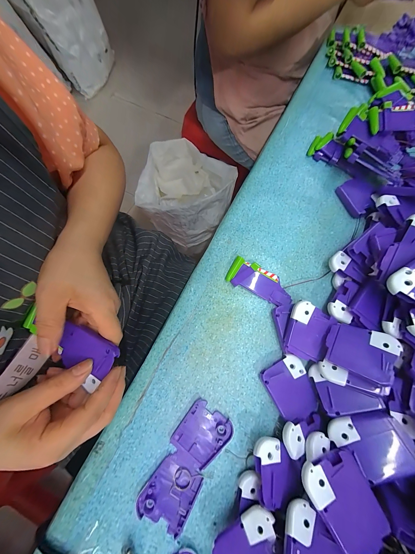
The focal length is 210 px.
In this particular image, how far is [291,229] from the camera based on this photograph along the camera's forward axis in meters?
0.31

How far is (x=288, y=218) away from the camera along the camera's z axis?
1.024ft

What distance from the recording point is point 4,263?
0.618 ft

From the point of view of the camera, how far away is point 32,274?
20.6 centimetres

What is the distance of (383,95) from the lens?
31.2 centimetres

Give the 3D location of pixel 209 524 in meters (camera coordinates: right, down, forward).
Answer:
(0.003, 0.256, 0.215)

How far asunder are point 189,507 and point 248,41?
690mm

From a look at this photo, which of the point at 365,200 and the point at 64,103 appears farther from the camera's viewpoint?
the point at 365,200

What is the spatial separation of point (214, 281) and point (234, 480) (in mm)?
223

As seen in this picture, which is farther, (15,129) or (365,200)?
(365,200)

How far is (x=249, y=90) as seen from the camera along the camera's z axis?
52.1cm

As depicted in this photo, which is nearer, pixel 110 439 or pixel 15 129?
pixel 15 129

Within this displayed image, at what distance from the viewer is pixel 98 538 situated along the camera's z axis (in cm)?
20.9

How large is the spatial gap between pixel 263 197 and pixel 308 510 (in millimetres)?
356

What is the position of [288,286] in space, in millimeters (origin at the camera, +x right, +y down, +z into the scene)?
(110, 13, 282)

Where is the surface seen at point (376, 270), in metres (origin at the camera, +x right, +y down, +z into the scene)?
(0.201, -0.007, 0.246)

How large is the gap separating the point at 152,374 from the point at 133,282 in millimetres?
171

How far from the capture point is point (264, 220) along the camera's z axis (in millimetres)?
312

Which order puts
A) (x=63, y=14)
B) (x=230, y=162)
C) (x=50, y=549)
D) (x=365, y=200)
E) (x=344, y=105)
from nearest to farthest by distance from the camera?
(x=50, y=549), (x=365, y=200), (x=344, y=105), (x=230, y=162), (x=63, y=14)

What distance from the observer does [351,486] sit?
0.597 feet

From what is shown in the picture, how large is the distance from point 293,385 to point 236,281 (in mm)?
139

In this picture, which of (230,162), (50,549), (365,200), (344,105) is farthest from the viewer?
(230,162)

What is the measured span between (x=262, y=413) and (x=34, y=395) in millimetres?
232
